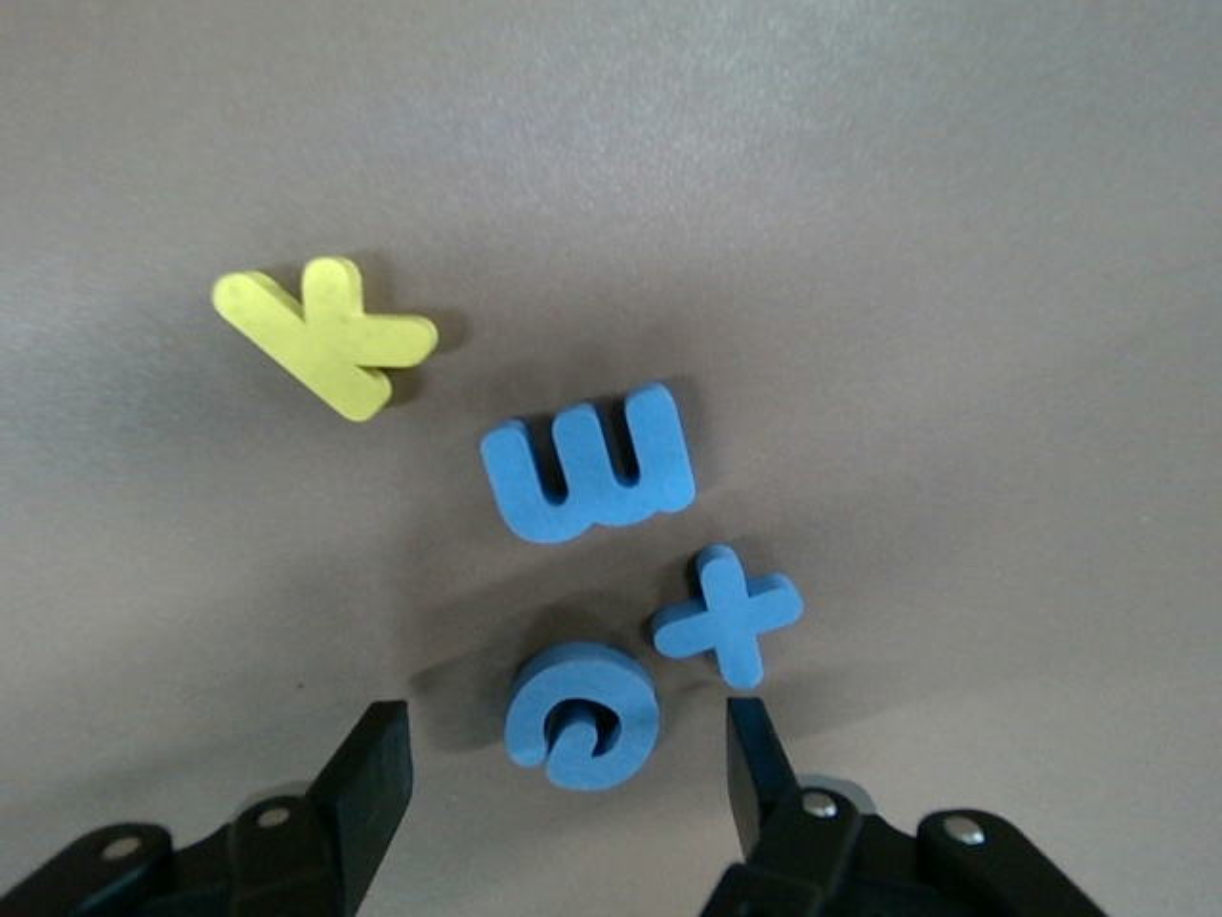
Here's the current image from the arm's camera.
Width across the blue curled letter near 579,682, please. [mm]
31 mm

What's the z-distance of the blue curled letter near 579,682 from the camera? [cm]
14.8 cm

